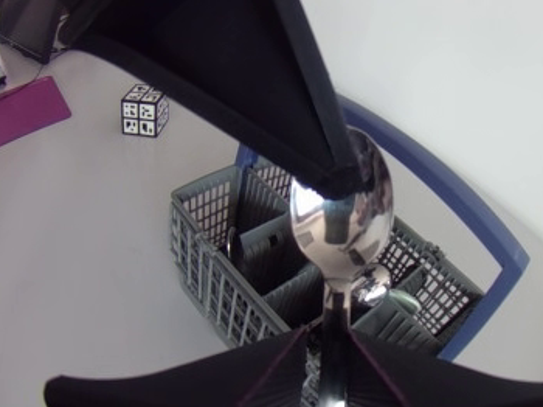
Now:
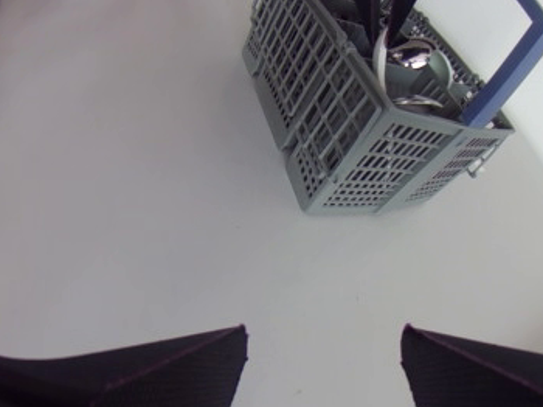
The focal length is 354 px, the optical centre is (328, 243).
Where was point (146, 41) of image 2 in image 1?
[85, 318]
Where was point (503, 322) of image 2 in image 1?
out of view
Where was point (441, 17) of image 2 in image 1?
[342, 82]
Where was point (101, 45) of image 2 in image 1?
[47, 344]
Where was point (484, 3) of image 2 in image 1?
[382, 53]
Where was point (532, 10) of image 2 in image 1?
[502, 257]
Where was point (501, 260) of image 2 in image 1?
[496, 360]
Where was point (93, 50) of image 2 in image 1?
[44, 354]
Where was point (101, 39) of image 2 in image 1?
[42, 334]
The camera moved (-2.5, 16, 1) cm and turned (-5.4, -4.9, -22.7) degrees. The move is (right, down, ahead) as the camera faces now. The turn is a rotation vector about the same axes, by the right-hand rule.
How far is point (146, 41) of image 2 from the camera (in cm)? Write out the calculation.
In image 1: (85, 318)
Lens distortion: too large to triangulate
Depth: about 28.0 cm
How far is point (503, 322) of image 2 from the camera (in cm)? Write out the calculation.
In image 1: out of view, so can't triangulate
Depth: about 31.8 cm
